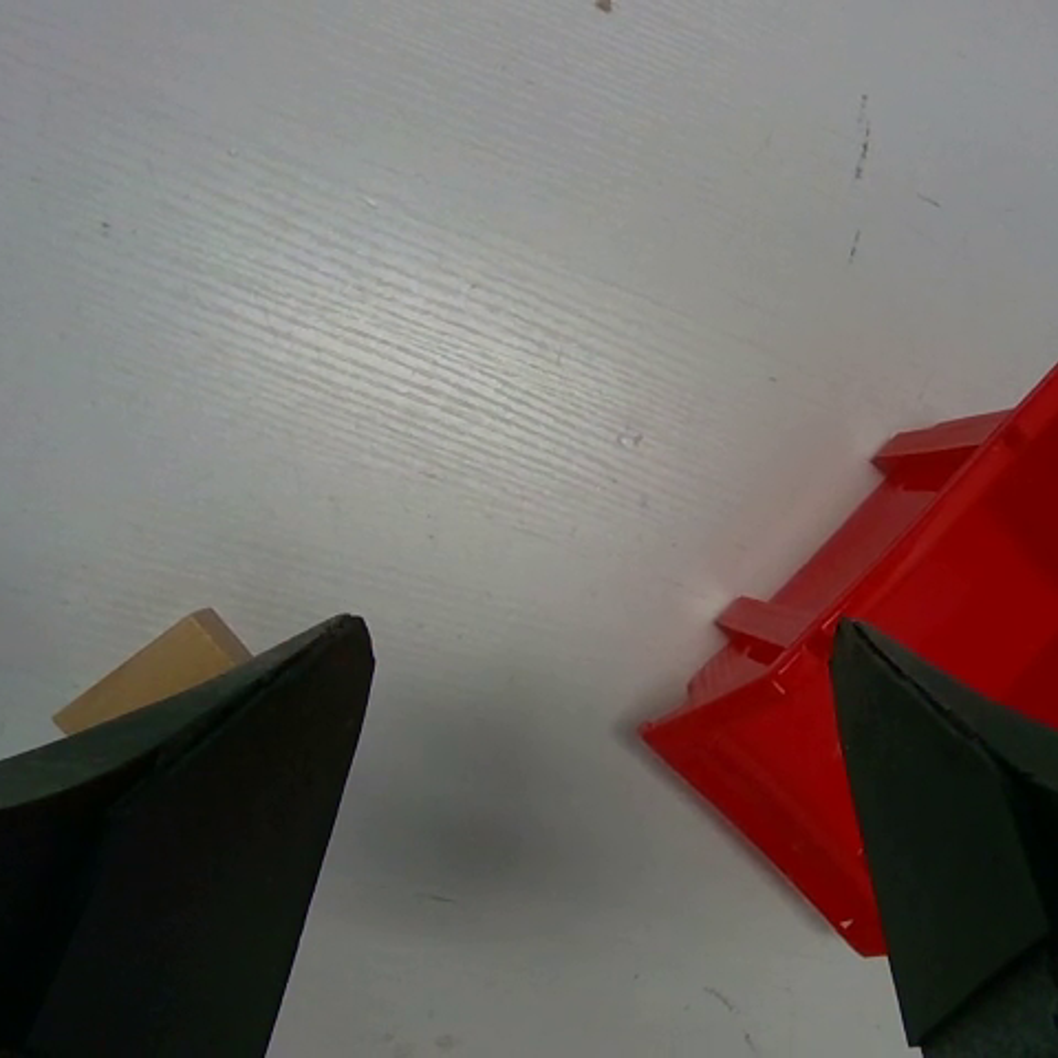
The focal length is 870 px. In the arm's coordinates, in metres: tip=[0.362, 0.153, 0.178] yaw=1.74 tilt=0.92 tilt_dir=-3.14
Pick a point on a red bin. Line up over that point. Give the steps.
Red bin: pixel (988, 640)
Spot straight below the gripper: (519, 595)
Error right in the image ≈ 0.190 m
Error up in the image ≈ -0.018 m
Image right, in the arm's axes = (cos(yaw), sin(yaw)) = (cos(1.74), sin(1.74)) = (-0.168, 0.986)
Image up, in the arm's axes = (-sin(yaw), cos(yaw)) = (-0.986, -0.168)
Move = error right * image right + error up * image up = 0.190 * (-0.168, 0.986) + (-0.018) * (-0.986, -0.168) = (-0.014, 0.190) m
New position = tip + move = (0.362, 0.153) + (-0.014, 0.190) = (0.348, 0.343) m
Distance to move = sqrt((-0.014)^2 + 0.190^2) = 0.191 m
Lined up before the move (within 0.02 m)? 0.191 >= 0.02, so no
